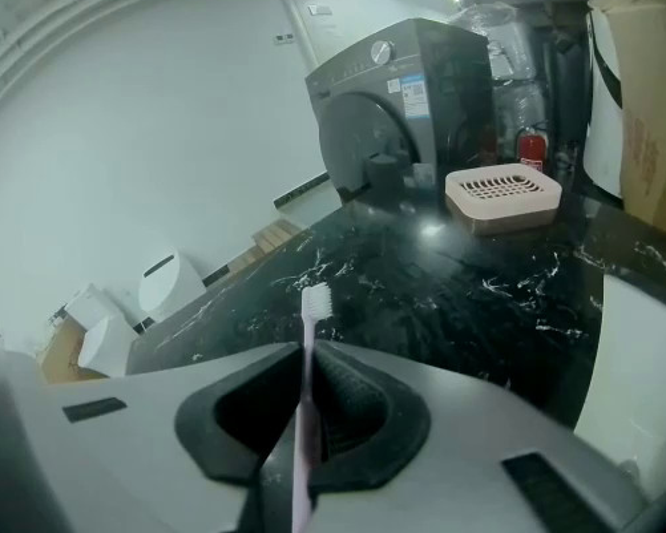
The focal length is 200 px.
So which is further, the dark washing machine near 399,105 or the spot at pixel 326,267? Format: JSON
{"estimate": "dark washing machine near 399,105"}
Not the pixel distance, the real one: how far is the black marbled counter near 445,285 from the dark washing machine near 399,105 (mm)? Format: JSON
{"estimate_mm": 531}
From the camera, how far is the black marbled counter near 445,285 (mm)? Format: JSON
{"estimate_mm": 141}
